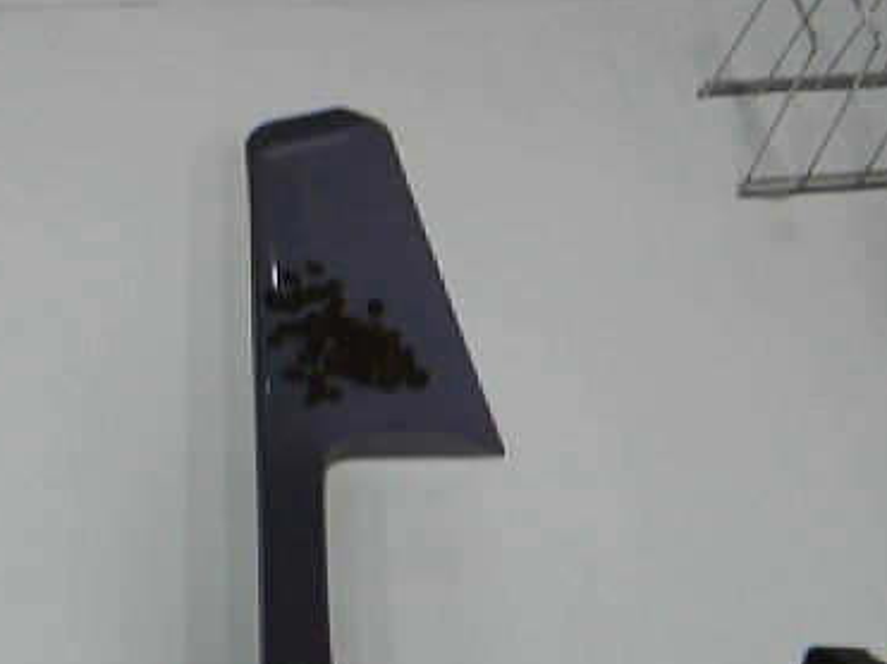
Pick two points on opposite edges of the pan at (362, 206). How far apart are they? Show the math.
Physical span ≈ 11.3 cm
Edge pixels: (258, 436), (497, 429)
Span in the image = √((497 - 258)² + (436 - 429)²) = 239 px
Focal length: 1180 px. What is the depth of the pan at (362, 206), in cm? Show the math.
Distance from the camera = focal length · physical span / span in the image = 1180 · 11.3 / 239 = 55.8 cm
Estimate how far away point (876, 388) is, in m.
0.592
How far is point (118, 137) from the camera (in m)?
0.624
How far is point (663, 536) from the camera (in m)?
0.536
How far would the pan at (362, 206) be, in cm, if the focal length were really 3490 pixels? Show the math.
Distance from the camera = focal length · physical span / span in the image = 3490 · 11.3 / 239 = 165.0 cm
